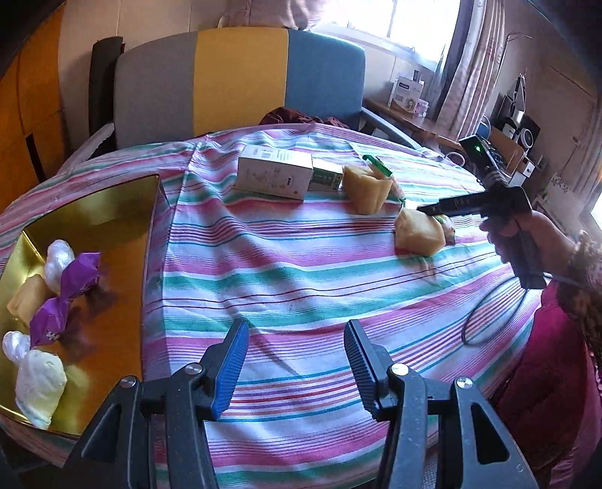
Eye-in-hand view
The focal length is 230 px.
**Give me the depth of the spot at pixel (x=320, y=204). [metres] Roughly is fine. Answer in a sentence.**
The spot at pixel (x=320, y=204) has a depth from the camera of 0.31 m.

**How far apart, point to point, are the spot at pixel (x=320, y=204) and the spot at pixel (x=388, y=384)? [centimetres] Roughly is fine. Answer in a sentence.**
In the real scene, the spot at pixel (x=320, y=204) and the spot at pixel (x=388, y=384) are separated by 27 cm, point to point.

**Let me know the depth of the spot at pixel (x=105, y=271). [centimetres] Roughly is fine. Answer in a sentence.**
Measured from the camera, the spot at pixel (x=105, y=271) is 19 cm away.

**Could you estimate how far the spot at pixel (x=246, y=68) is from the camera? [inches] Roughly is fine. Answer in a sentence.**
From the viewpoint of this photo, the spot at pixel (x=246, y=68) is 26 in away.

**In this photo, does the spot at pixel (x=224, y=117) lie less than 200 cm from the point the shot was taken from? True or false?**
true

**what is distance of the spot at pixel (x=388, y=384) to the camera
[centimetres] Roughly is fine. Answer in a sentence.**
Looking through the camera, the spot at pixel (x=388, y=384) is about 7 cm away.

